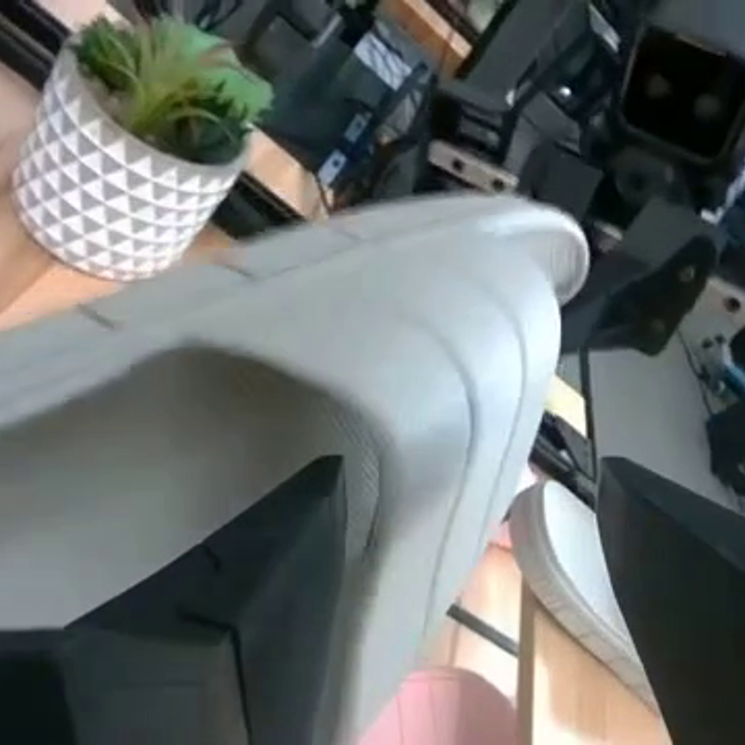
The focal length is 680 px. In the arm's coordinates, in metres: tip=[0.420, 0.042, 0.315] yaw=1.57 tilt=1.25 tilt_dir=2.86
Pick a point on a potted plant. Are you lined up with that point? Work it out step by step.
Potted plant: pixel (150, 133)
Where the gripper would land if it went straight down: (447, 510)
Gap right in the picture ≈ -0.077 m
Gap up in the picture ≈ 0.344 m
Picture right, in the arm's axes = (cos(yaw), sin(yaw)) = (cos(1.57), sin(1.57)) = (0.001, 1.000)
Picture up, in the arm's axes = (-sin(yaw), cos(yaw)) = (-1.000, 0.001)
Move = gap right × picture right + gap up × picture up = -0.077 × (0.001, 1.000) + 0.344 × (-1.000, 0.001) = (-0.344, -0.077) m
Goal = tip + move = (0.420, 0.042) + (-0.344, -0.077) = (0.076, -0.035) m
Length of the move = √((-0.344)² + (-0.077)²) = 0.353 m
Lined up (within 0.02 m)? 0.353 ≥ 0.02, so no
